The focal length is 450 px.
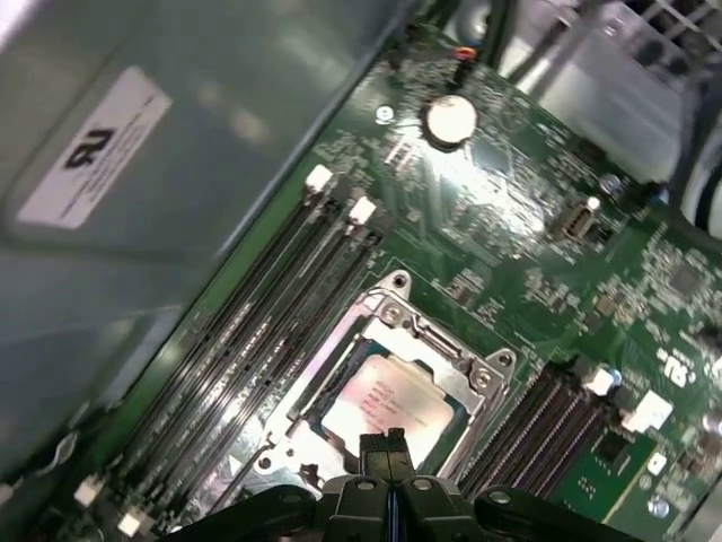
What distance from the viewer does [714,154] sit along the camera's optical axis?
204 millimetres

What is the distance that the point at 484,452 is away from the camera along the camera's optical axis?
0.186 metres

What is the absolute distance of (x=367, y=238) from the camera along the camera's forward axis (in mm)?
175

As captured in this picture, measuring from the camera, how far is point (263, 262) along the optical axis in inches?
7.18

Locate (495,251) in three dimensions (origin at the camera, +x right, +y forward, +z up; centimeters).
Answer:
(5.8, 18.9, 1.0)

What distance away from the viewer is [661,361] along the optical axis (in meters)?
0.192

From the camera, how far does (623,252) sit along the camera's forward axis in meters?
0.191

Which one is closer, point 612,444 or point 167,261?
point 167,261

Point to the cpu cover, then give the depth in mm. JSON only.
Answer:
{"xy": [447, 339], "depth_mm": 183}

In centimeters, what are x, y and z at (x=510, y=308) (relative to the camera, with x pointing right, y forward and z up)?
(6.4, 18.9, -1.4)

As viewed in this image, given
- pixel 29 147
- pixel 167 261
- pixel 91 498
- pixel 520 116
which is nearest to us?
pixel 29 147

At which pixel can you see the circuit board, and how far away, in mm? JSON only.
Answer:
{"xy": [509, 226], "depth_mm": 189}

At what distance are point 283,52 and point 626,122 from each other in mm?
171

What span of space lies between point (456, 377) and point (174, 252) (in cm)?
11.7

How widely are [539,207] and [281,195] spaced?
10.9cm

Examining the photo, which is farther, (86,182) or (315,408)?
(315,408)

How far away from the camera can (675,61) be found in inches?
8.01

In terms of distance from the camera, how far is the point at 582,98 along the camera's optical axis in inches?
8.07

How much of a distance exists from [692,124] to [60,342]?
0.195m
